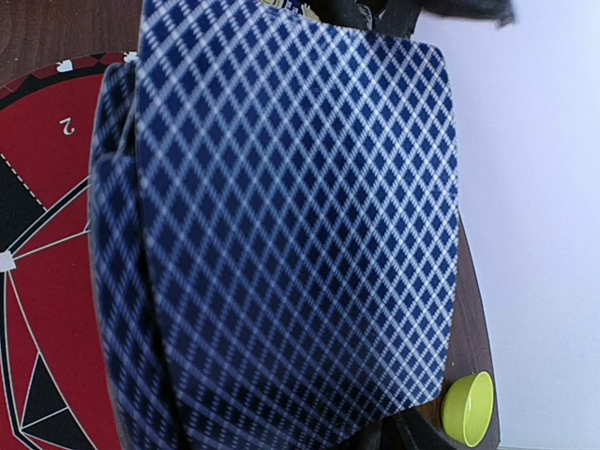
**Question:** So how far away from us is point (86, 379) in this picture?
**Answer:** Point (86, 379) sits about 0.154 meters away.

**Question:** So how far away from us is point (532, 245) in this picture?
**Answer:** Point (532, 245) sits about 0.446 meters away.

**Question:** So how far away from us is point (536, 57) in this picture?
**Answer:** Point (536, 57) sits about 0.370 meters away.

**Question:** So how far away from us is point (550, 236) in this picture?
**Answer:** Point (550, 236) sits about 0.420 meters away.

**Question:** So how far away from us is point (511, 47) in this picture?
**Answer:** Point (511, 47) sits about 0.396 meters away.

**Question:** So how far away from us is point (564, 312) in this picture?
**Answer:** Point (564, 312) sits about 0.410 meters away.

